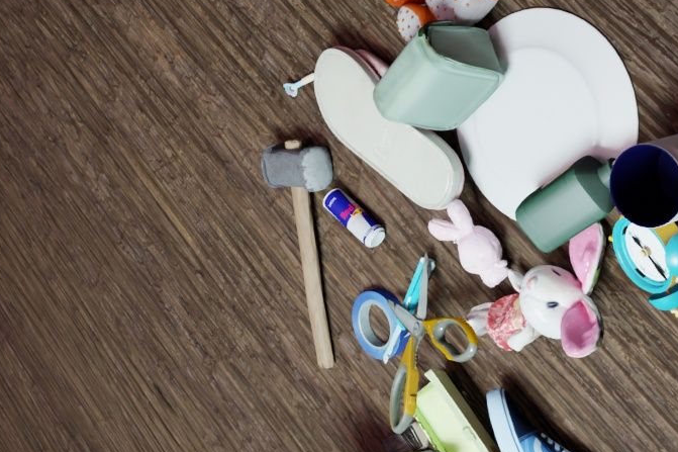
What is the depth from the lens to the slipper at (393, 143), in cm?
113.0
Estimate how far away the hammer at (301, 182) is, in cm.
129.0
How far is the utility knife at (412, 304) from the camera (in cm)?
118.9
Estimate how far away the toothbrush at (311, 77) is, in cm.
121.4
